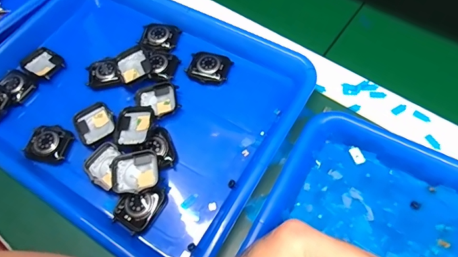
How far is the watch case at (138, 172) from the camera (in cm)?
34.0
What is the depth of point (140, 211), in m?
0.324
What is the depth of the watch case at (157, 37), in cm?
43.1
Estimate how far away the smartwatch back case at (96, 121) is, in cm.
37.7
